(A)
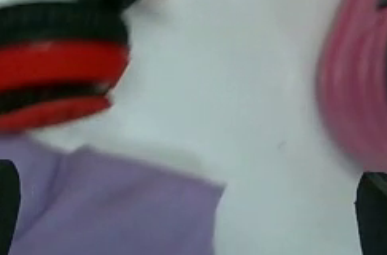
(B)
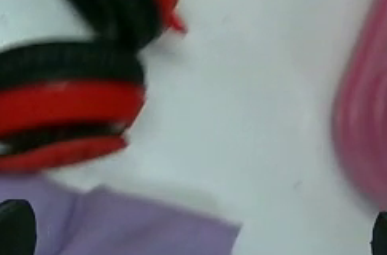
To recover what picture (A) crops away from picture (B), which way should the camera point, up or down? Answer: up
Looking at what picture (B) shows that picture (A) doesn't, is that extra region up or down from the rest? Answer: up
